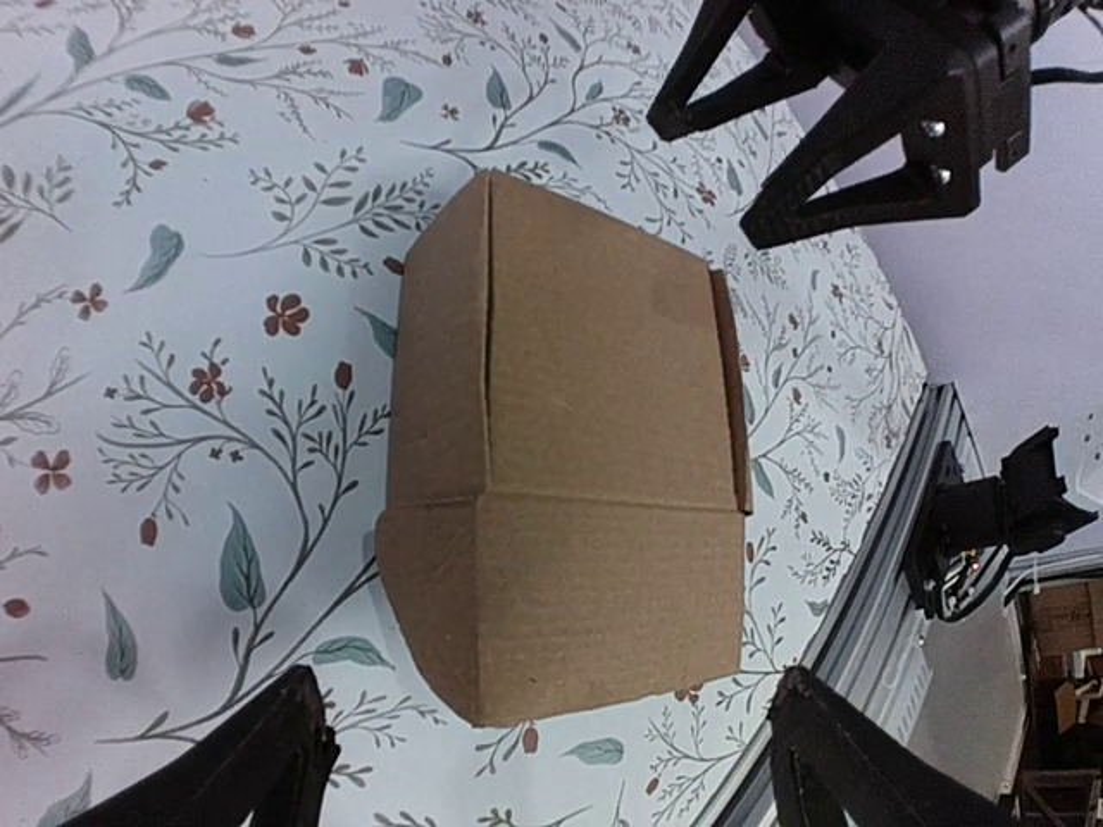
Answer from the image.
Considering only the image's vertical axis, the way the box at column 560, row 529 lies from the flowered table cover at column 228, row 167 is down.
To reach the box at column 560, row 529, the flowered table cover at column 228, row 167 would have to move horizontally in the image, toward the right.
